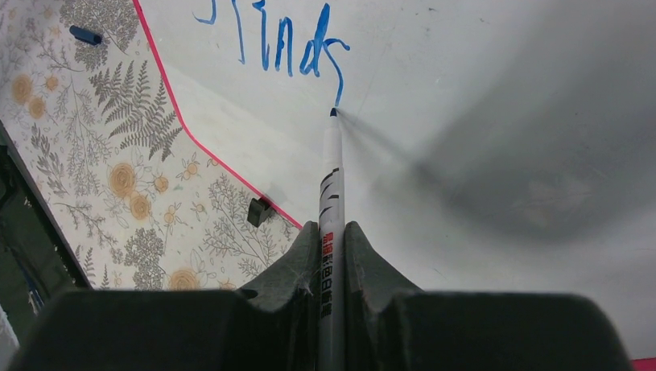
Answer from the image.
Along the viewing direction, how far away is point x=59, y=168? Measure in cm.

43.9 cm.

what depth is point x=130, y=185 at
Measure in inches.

15.8 in.

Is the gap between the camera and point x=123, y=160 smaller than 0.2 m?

Nope.

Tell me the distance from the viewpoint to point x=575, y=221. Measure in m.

0.124 m.

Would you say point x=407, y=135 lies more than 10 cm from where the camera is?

Yep.

